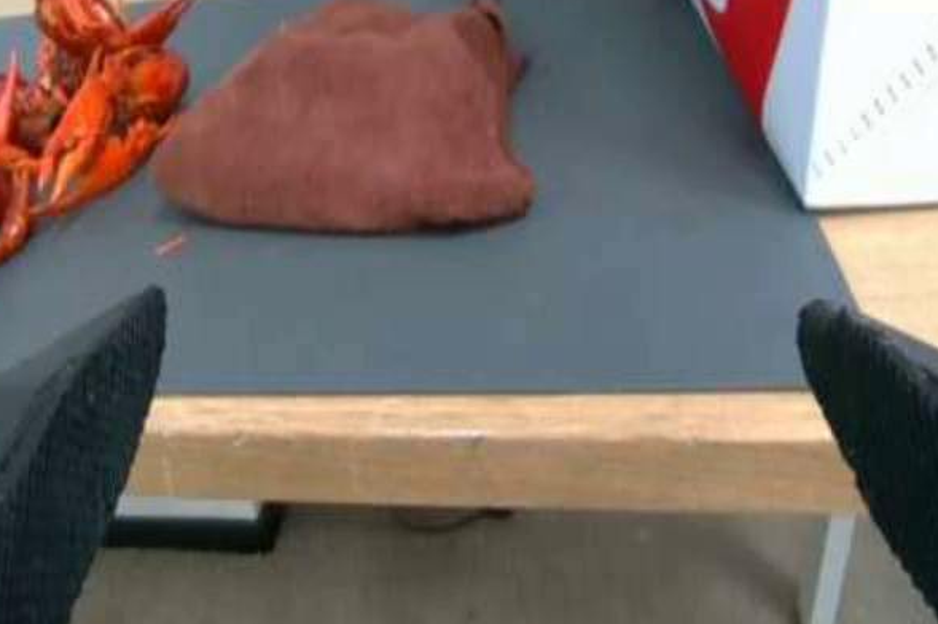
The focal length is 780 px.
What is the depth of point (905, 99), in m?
0.263
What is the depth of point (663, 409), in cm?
22.5
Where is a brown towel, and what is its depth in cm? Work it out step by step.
Position in the image: (360, 123)
Edges: (182, 114), (507, 114)
Span in pixels = 507 − 182 = 325 px
Physical span ≈ 14.6 cm
Distance = focal length × physical span ÷ span in pixels = 780 × 14.6 ÷ 325 = 35.0 cm
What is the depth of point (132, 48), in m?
0.408
